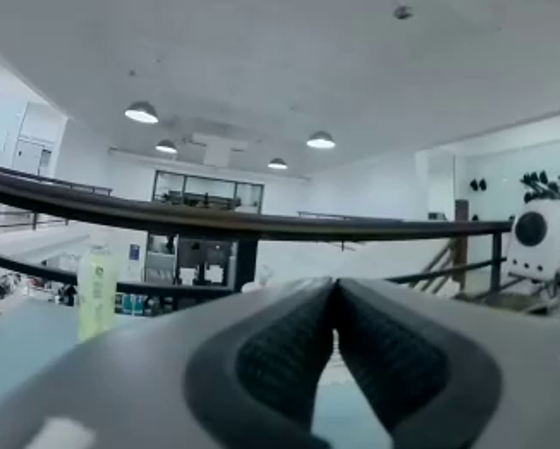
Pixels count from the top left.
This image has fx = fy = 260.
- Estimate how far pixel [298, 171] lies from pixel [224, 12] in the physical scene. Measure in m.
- ~4.913 m
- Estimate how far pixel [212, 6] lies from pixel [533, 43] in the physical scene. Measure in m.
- ~4.328 m
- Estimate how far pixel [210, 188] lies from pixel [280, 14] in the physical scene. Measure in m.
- ~4.901 m
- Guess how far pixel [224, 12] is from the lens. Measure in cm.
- ~274.2 cm
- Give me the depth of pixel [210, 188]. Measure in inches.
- ~270.9 in
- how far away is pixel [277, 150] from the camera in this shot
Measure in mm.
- ~6917 mm
